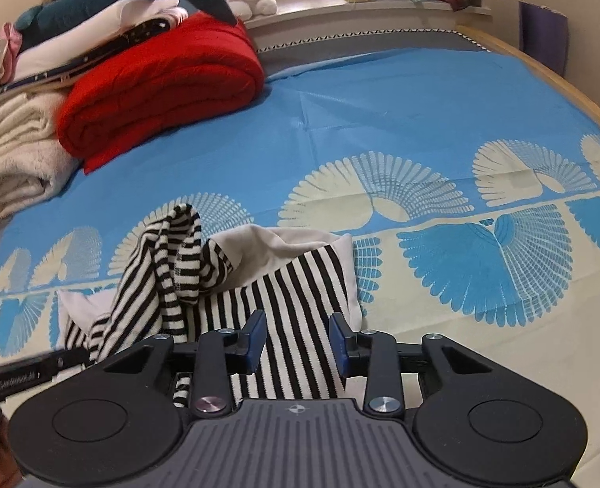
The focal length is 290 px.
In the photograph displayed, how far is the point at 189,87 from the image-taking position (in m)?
0.586

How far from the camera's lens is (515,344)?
237mm

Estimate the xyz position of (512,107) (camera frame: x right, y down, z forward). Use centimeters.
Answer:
(47.3, -30.5, 48.2)

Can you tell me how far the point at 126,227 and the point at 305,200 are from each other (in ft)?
1.109

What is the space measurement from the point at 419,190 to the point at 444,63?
0.560 metres

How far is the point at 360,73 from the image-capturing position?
0.673m

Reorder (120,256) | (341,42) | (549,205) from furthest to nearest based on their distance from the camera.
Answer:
(341,42) > (120,256) > (549,205)

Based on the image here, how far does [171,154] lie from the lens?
61.3cm

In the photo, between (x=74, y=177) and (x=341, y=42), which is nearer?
(x=74, y=177)

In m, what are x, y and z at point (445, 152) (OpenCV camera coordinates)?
(0.239, -0.151, 0.431)

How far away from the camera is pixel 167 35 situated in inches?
21.55

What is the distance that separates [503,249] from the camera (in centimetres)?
30.7

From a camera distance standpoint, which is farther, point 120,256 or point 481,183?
point 120,256

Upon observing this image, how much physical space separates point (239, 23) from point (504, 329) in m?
1.001

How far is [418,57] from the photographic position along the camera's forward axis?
687 mm

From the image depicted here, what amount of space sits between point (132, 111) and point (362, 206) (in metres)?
0.602

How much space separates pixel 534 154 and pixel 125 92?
0.864m

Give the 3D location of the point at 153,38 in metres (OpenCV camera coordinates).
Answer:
(-0.368, -0.522, 0.547)

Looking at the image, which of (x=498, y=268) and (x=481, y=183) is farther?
(x=481, y=183)

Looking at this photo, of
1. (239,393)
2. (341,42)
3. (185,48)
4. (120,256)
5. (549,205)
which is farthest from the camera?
(341,42)

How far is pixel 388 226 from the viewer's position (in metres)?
0.367

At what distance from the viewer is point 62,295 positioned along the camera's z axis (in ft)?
1.225

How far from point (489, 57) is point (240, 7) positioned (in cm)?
89.6
